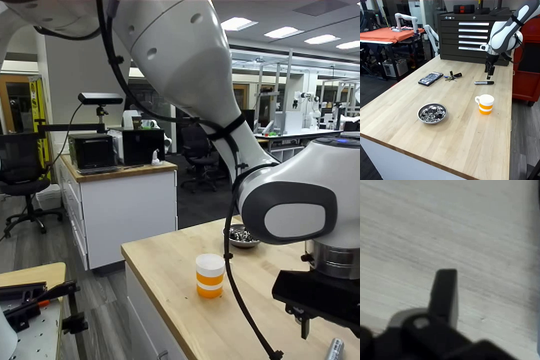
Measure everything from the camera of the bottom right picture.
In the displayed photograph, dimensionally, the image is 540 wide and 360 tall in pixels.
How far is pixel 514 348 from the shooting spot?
0.858ft

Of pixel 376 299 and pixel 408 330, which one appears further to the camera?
pixel 376 299

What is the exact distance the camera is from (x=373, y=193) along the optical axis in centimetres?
22.4

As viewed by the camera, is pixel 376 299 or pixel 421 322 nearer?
pixel 421 322

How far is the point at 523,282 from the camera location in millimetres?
236

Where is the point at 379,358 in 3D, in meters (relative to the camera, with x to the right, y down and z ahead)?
(-0.019, 0.024, 0.113)

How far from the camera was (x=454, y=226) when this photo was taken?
8.87 inches

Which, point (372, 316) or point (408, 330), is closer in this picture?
point (408, 330)

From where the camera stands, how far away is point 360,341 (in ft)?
0.358

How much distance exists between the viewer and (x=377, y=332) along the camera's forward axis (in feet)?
0.896

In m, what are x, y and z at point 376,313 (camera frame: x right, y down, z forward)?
(-0.046, 0.027, 0.265)

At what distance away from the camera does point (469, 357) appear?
0.094m

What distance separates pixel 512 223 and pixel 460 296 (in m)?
0.058

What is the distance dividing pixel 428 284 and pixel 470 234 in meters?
0.043

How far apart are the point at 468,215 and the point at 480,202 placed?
1.0 cm

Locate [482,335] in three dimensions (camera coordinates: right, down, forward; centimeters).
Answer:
(2.2, 4.2, 26.0)

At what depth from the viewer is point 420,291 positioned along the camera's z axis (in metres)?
0.251

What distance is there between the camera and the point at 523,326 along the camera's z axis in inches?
9.92

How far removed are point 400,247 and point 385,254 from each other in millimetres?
10
